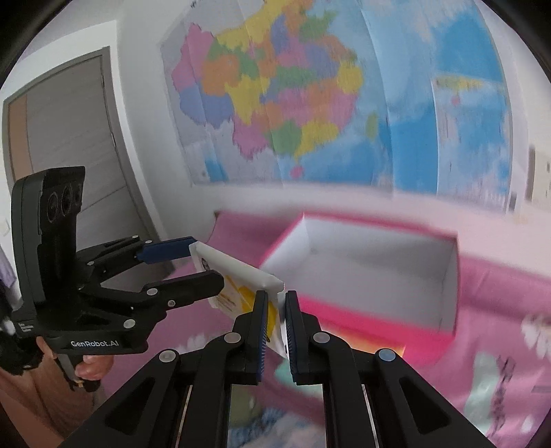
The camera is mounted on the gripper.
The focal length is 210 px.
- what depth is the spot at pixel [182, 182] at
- 0.810 m
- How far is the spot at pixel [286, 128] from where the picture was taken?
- 0.378 m
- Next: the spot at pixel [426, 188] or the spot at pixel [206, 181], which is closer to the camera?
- The spot at pixel [426, 188]
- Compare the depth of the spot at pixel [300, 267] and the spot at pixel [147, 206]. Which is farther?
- The spot at pixel [147, 206]
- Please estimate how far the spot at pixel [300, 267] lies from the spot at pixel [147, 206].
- 1.279 m
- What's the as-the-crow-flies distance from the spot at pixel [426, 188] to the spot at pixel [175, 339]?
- 0.496 m
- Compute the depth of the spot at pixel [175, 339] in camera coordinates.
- 0.323 m
